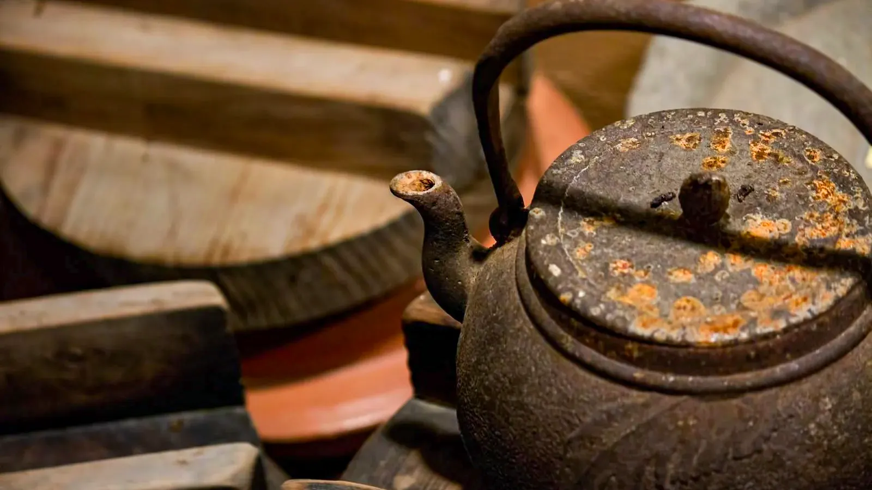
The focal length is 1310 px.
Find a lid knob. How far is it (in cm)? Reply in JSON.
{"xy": [704, 198], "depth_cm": 49.3}
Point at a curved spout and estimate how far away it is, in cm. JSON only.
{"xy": [441, 238], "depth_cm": 56.6}
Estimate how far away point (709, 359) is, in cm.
48.2
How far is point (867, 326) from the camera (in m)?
0.49
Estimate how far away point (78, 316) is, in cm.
68.2
